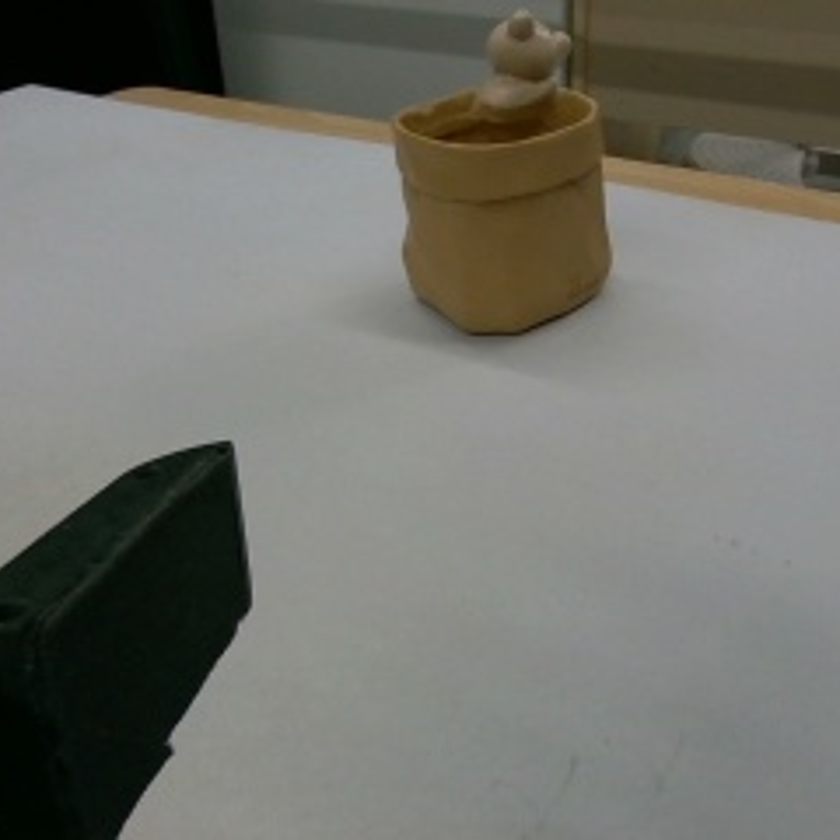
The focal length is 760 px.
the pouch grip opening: 72 mm
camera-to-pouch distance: 263 mm
